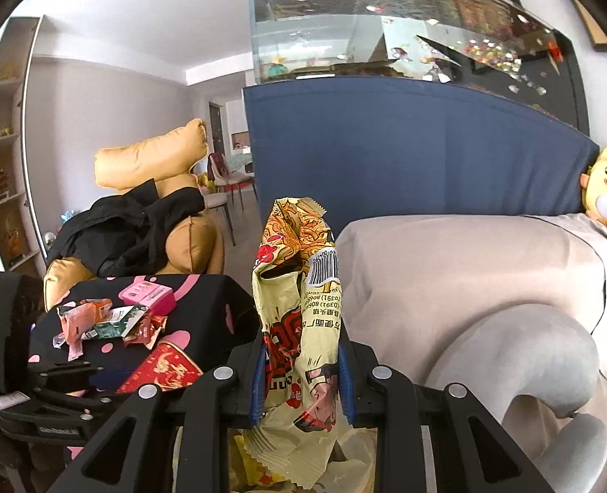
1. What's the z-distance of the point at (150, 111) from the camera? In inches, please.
About 109.6 inches
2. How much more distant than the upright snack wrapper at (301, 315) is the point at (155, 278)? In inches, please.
About 19.5 inches
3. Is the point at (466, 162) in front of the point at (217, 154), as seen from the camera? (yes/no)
Yes
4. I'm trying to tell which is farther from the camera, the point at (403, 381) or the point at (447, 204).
The point at (447, 204)
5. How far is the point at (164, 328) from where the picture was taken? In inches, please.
About 15.4 inches
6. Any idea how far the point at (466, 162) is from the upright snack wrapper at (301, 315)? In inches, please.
About 18.8 inches
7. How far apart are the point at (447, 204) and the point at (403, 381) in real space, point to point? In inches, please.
About 18.2 inches
